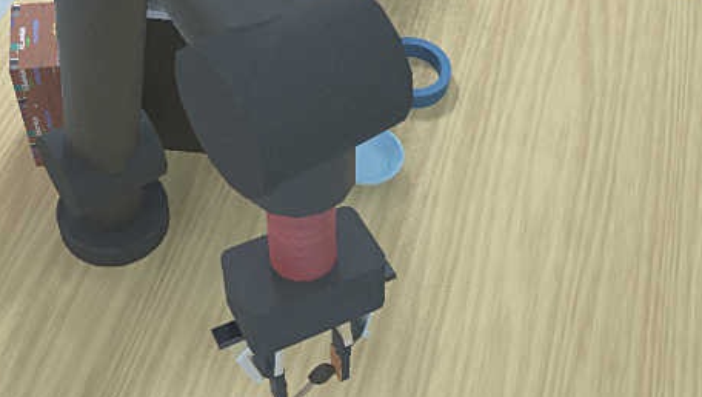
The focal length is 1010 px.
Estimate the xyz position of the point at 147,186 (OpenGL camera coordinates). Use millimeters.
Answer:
(-224, 13, -1116)

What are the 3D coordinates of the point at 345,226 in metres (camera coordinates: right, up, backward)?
(-0.004, -0.019, -0.685)

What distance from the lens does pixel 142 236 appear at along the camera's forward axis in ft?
3.54

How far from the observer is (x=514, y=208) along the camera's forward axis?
1.18m

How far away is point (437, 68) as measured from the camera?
1284mm

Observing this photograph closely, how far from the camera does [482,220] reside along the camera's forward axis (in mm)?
1165

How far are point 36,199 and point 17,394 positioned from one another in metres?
0.23

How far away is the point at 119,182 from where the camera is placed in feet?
3.28

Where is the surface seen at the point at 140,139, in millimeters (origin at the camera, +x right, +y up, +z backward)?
(-207, 59, -998)

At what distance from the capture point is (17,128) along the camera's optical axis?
3.910 feet

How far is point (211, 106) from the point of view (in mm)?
532

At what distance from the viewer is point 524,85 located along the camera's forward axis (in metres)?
1.29

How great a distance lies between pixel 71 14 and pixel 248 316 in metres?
0.27

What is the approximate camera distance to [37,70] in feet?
3.39
